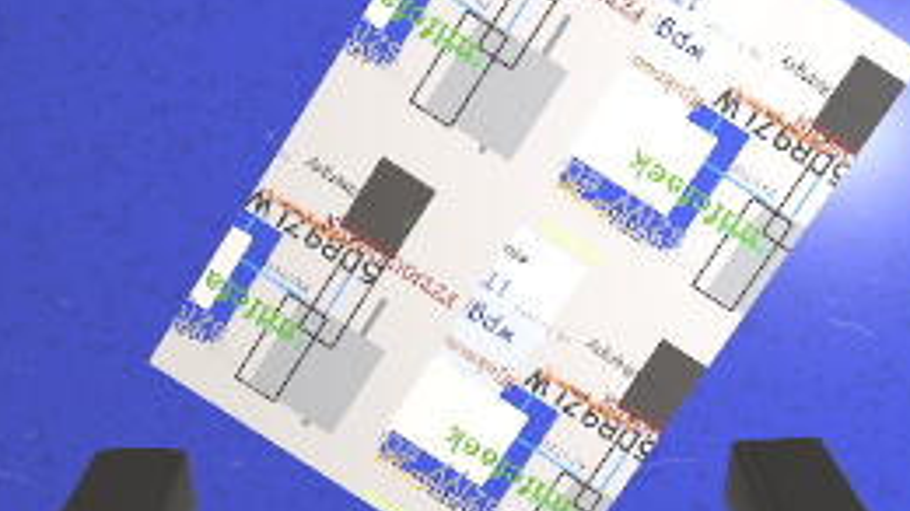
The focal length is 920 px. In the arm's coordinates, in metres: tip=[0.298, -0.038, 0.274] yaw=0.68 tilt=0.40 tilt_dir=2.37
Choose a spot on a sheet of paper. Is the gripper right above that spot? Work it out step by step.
Sheet of paper: pixel (533, 197)
Going straight down, the gripper lands at: (489, 239)
Error right in the image ≈ 0.019 m
Error up in the image ≈ 0.018 m
Image right, in the arm's axes = (cos(yaw), sin(yaw)) = (cos(0.68), sin(0.68)) = (0.778, 0.629)
Image up, in the arm's axes = (-sin(yaw), cos(yaw)) = (-0.629, 0.778)
Move = error right · image right + error up · image up = 0.019 · (0.778, 0.629) + 0.018 · (-0.629, 0.778) = (0.003, 0.026) m
Target = tip + move = (0.298, -0.038) + (0.003, 0.026) = (0.301, -0.012) m
Length of the move = √(0.003² + 0.026²) = 0.026 m
Lined up (within 0.02 m)? 0.026 ≥ 0.02, so no
